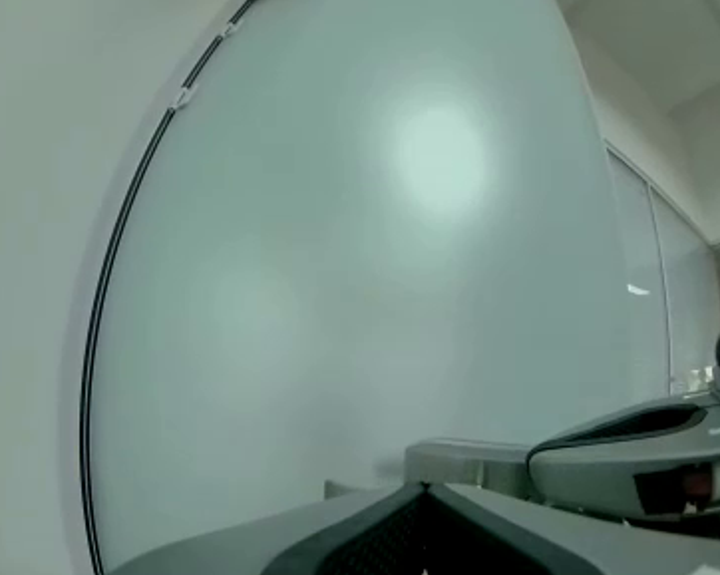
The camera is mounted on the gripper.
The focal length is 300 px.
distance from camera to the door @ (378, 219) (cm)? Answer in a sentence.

That's 74.5 centimeters.

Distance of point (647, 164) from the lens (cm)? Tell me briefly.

Depth: 131.7 centimeters.

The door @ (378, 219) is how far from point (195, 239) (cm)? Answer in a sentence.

It comes to 41.8 centimeters.

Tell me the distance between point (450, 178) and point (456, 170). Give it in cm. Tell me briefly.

Roughly 4.2 centimeters.

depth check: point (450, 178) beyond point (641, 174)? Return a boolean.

false

